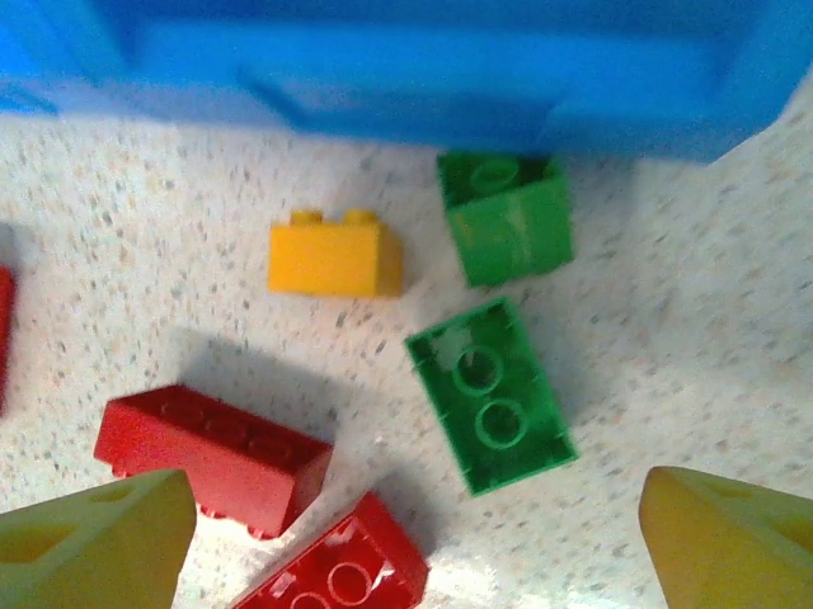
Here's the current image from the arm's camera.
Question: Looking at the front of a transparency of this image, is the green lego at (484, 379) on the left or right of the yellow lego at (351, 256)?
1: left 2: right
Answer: 2: right

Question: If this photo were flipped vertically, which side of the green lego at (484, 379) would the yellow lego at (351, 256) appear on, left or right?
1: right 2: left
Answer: 2: left

